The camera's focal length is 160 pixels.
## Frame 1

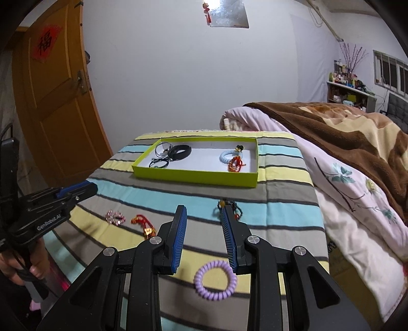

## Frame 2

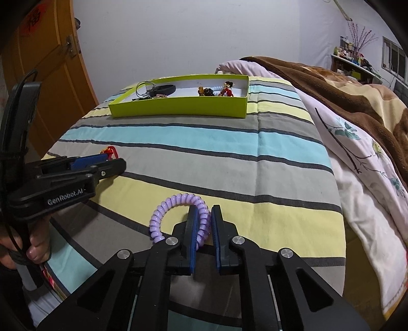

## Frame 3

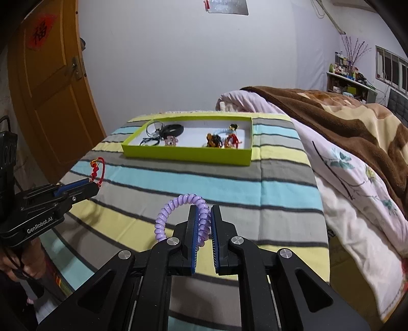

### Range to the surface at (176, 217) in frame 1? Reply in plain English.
About 10.2 cm.

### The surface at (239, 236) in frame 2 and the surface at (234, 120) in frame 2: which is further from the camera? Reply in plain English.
Looks like the surface at (234, 120) in frame 2.

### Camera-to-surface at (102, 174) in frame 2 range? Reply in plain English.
That's 13.8 cm.

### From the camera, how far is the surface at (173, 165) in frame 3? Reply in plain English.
Somewhere near 29.0 cm.

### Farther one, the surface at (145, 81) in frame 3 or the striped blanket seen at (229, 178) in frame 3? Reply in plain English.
The surface at (145, 81) in frame 3, it's more distant.

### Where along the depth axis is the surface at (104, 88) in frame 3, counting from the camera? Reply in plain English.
I'd estimate 102.2 cm.

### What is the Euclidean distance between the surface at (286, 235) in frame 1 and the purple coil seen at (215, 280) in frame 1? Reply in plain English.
Close to 11.4 cm.

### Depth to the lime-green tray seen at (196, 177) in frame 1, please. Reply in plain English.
About 29.9 cm from the camera.

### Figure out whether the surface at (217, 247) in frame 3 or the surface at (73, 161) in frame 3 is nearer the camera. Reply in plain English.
The surface at (217, 247) in frame 3 is in front.

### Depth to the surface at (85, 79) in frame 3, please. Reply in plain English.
68.9 cm or so.

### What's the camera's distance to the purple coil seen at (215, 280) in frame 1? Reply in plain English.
15.6 cm from the camera.

